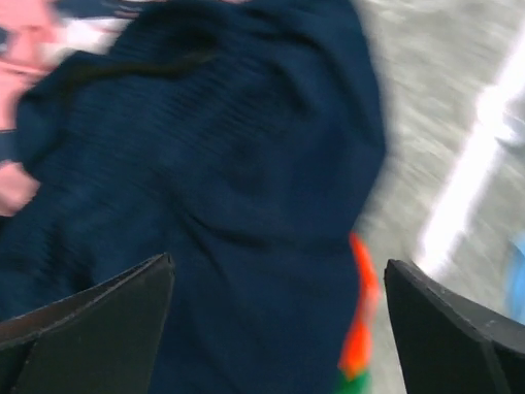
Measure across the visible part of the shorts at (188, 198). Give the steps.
Real size: about 19.1 cm
Endpoints: (17, 157), (348, 237)
Size in pixels = sqrt((348 - 17)^2 + (237 - 157)^2) = 341 px
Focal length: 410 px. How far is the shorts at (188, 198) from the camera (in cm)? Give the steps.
Depth = focal length * real size / size in pixels = 410 * 19.1 / 341 = 23.0 cm
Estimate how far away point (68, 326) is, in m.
0.085
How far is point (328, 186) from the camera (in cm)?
23.4
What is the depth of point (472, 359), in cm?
7.7
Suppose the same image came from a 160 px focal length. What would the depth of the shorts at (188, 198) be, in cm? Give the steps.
Depth = focal length * real size / size in pixels = 160 * 19.1 / 341 = 9.0 cm
